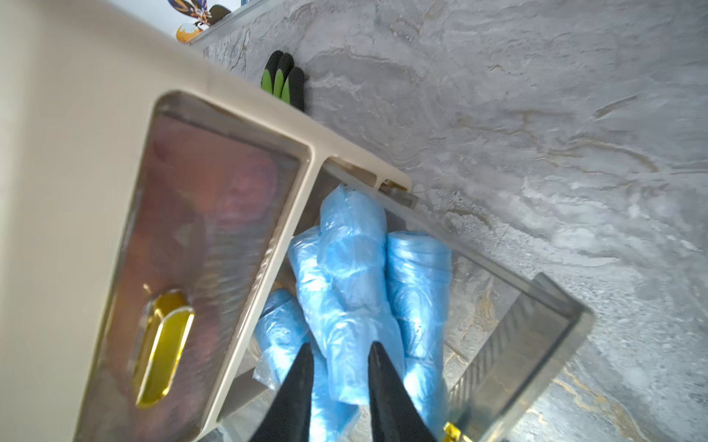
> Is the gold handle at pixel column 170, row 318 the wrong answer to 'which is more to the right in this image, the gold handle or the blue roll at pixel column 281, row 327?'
yes
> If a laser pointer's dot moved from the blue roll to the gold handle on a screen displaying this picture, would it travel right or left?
left
